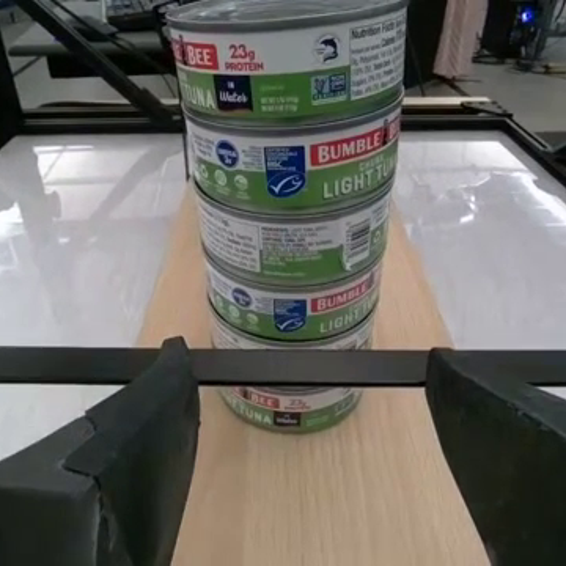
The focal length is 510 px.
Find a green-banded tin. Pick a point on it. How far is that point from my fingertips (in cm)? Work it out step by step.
Where the fingertips would meet: pixel (322, 371), depth ≈ 10.9 cm
Green-banded tin: pixel (283, 62), depth ≈ 15.5 cm
Ahead = object depth - fingertip depth = 15.5 - 10.9 = 4.6 cm
Right of the fingertips ≈ -0.7 cm
Down from the fingertips ≈ -8.6 cm
Straight-line distance = √(ahead² + right² + down²) = √(4.6² + (-0.7)² + (-8.6)²) = 9.8 cm
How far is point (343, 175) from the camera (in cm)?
18.0
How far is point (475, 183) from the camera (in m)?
0.61
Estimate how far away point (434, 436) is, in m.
0.26
